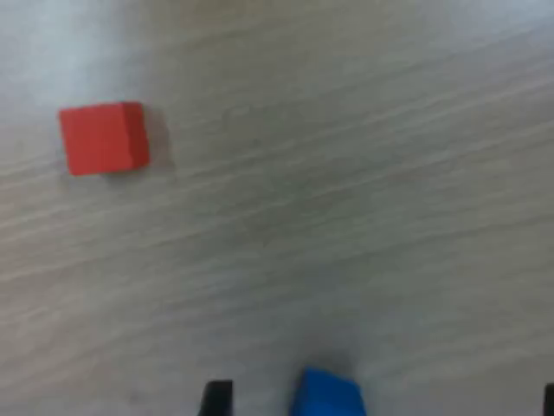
**Question:** What does the red cube seen at 105,134 measure across? A rough figure will do.
**Answer:** 3cm

